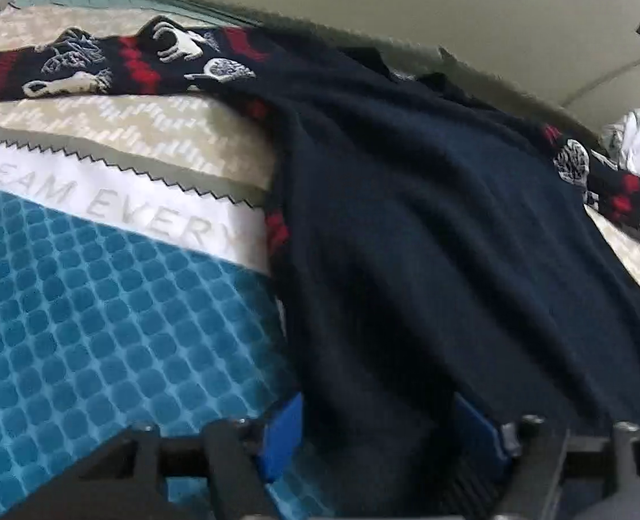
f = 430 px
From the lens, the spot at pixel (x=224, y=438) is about 9.0 cm away.
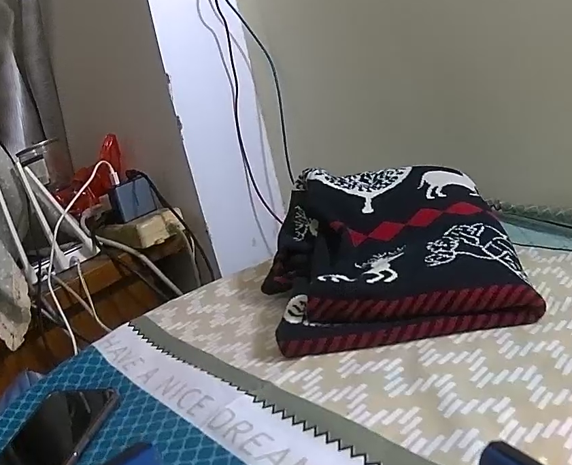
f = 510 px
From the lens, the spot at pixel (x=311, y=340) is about 35.0 cm away.
